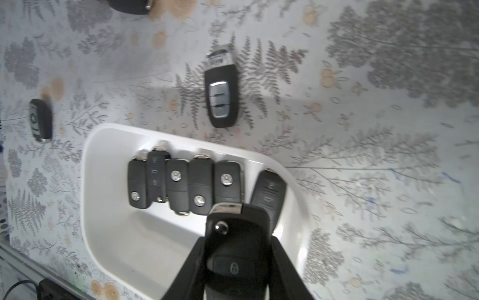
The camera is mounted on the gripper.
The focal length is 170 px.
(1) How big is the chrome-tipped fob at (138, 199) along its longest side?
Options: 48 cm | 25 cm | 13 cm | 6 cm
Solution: 6 cm
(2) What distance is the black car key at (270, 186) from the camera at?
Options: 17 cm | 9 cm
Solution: 17 cm
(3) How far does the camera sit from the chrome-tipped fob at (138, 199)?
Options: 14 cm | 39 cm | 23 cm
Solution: 23 cm
